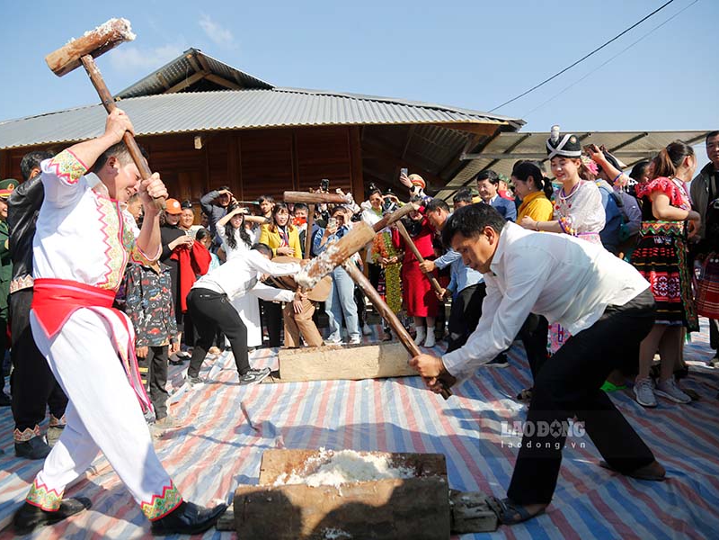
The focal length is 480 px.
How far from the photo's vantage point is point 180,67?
1277 cm

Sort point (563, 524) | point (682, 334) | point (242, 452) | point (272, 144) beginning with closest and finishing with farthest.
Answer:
1. point (563, 524)
2. point (242, 452)
3. point (682, 334)
4. point (272, 144)

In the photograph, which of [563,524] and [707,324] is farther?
[707,324]

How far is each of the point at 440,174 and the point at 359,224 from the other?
12.8 metres

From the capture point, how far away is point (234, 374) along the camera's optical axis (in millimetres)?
5368

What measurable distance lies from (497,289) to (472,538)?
121 cm

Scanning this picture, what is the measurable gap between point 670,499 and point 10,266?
5624mm

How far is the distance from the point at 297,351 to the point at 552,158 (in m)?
2.98

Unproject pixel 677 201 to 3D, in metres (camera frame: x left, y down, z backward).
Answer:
(-2.39, -0.52, -3.64)

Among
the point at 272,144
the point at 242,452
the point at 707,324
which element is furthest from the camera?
the point at 272,144

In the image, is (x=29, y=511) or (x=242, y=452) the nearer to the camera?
(x=29, y=511)

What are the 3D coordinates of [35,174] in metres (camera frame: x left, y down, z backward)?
(2.19, -0.65, -3.20)

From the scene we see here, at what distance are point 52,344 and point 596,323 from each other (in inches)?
100

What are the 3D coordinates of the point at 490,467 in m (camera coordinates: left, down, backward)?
(-0.78, 1.18, -2.87)

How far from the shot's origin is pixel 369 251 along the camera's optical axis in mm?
7405

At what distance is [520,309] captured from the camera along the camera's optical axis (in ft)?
7.28

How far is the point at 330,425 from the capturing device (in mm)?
3689

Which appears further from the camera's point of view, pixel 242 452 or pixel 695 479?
pixel 242 452

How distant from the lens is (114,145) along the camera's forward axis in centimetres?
240

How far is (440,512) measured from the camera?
6.71 ft

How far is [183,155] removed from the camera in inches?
433

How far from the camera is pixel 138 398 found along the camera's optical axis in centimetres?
258

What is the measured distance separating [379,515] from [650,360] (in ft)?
8.82
